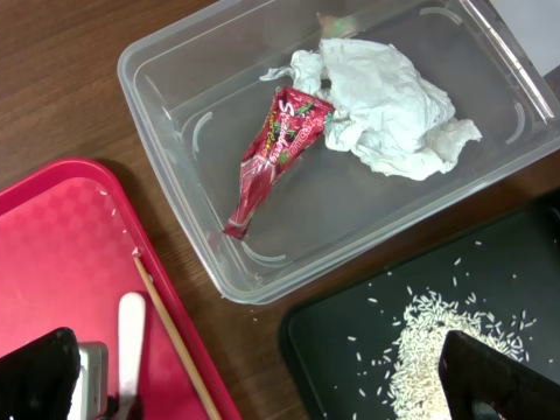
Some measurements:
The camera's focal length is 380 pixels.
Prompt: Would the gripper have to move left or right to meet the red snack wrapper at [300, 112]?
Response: Hmm, right.

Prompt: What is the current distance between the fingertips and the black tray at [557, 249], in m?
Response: approx 0.329 m

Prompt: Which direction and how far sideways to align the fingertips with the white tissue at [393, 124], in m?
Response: 0.097 m to the right or so.

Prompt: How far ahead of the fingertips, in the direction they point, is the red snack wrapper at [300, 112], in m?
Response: Approximately 0.250 m.

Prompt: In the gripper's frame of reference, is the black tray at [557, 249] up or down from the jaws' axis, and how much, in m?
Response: Move the gripper 0.088 m down.

